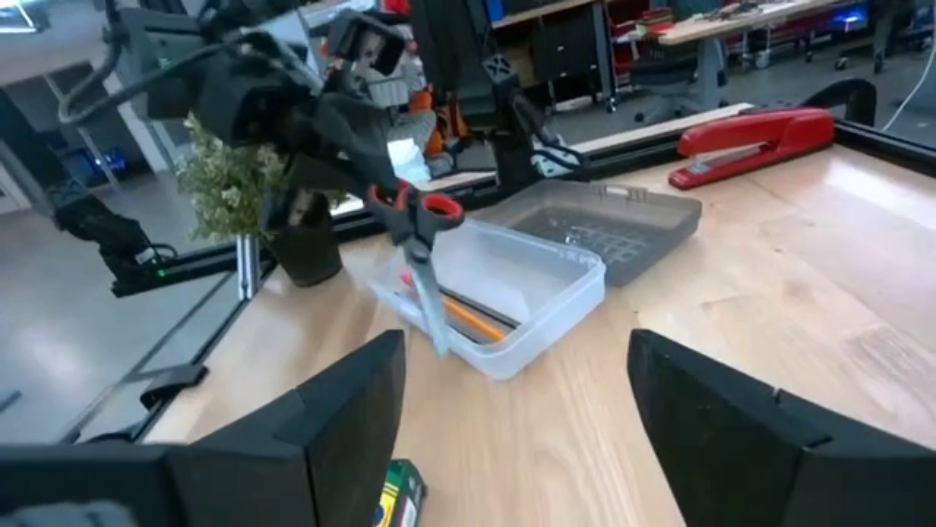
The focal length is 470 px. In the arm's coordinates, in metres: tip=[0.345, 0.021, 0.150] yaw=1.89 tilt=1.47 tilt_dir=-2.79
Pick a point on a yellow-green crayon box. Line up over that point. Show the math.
Yellow-green crayon box: at (404, 485)
Going straight down, the gripper lands: below the picture
Gap right in the picture: about -0.087 m
Gap up in the picture: about 0.088 m
Picture right, in the arm's axes = (cos(yaw), sin(yaw)) = (cos(1.89), sin(1.89)) = (-0.314, 0.949)
Picture up, in the arm's axes = (-sin(yaw), cos(yaw)) = (-0.949, -0.314)
Move = gap right * picture right + gap up * picture up = -0.087 * (-0.314, 0.949) + 0.088 * (-0.949, -0.314) = (-0.056, -0.110) m
New position = tip + move = (0.345, 0.021) + (-0.056, -0.110) = (0.289, -0.089) m
Length of the move = sqrt((-0.056)^2 + (-0.110)^2) = 0.123 m
Lined up to begin with (within 0.02 m)? 0.123 >= 0.02, so no
